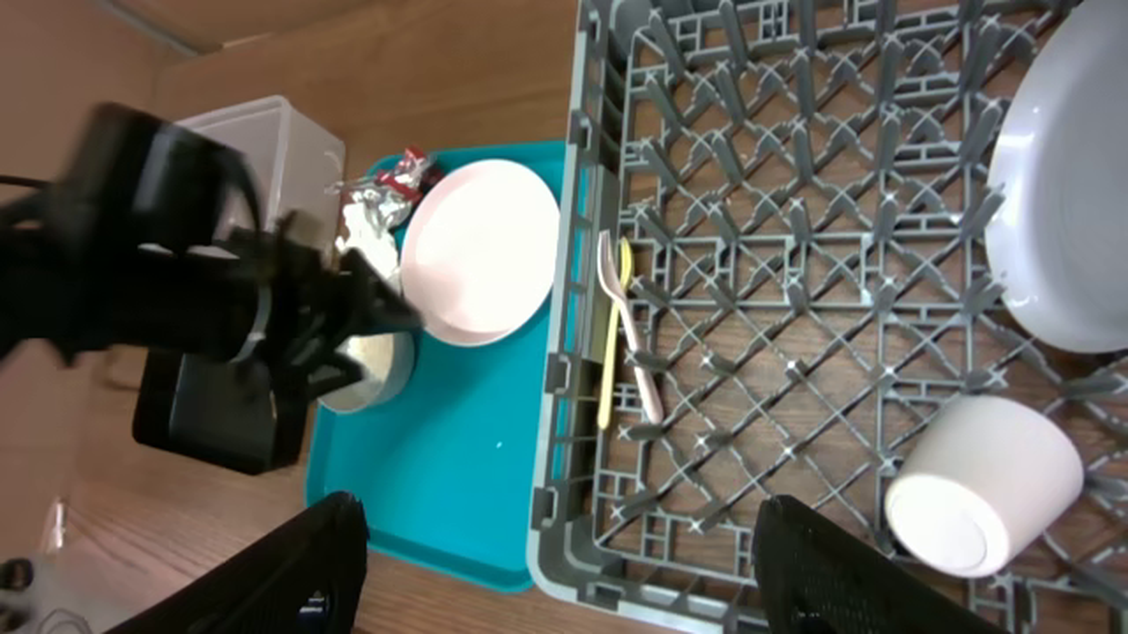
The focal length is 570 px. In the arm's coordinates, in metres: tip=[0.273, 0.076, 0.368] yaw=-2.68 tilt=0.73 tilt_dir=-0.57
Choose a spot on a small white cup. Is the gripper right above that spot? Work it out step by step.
Small white cup: pixel (989, 481)
Spot straight below the gripper: (768, 442)
Gap right in the picture ~ 0.113 m
Gap up in the picture ~ -0.013 m
Picture right, in the arm's axes = (cos(yaw), sin(yaw)) = (cos(-2.68), sin(-2.68)) = (-0.895, -0.445)
Picture up, in the arm's axes = (-sin(yaw), cos(yaw)) = (0.445, -0.895)
Move = gap right * picture right + gap up * picture up = 0.113 * (-0.895, -0.445) + (-0.013) * (0.445, -0.895) = (-0.107, -0.039) m
Goal = tip + move = (0.273, 0.076) + (-0.107, -0.039) = (0.166, 0.037) m
Length of the move = sqrt((-0.107)**2 + (-0.039)**2) = 0.114 m
Lined up (within 0.02 m)? 0.114 >= 0.02, so no
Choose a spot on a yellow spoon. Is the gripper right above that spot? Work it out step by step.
Yellow spoon: pixel (624, 245)
Spot straight below the gripper: (768, 442)
Gap right in the picture ~ -0.104 m
Gap up in the picture ~ 0.160 m
Picture right, in the arm's axes = (cos(yaw), sin(yaw)) = (cos(-2.68), sin(-2.68)) = (-0.895, -0.445)
Picture up, in the arm's axes = (-sin(yaw), cos(yaw)) = (0.445, -0.895)
Move = gap right * picture right + gap up * picture up = -0.104 * (-0.895, -0.445) + 0.160 * (0.445, -0.895) = (0.164, -0.097) m
Goal = tip + move = (0.273, 0.076) + (0.164, -0.097) = (0.437, -0.021) m
Length of the move = sqrt(0.164**2 + (-0.097)**2) = 0.191 m
Lined up (within 0.02 m)? 0.191 >= 0.02, so no
